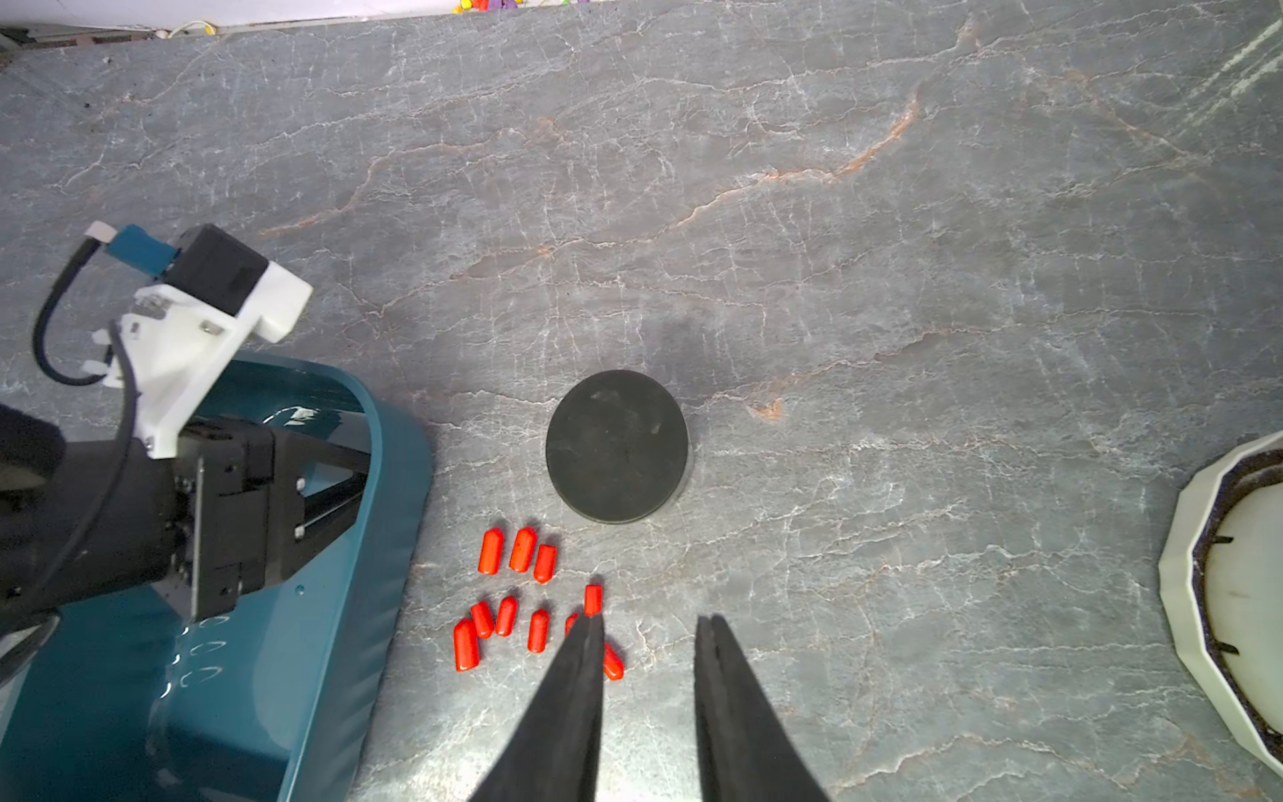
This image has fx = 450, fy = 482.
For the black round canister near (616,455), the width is 69 millimeters.
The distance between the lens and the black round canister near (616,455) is 211 millimeters.
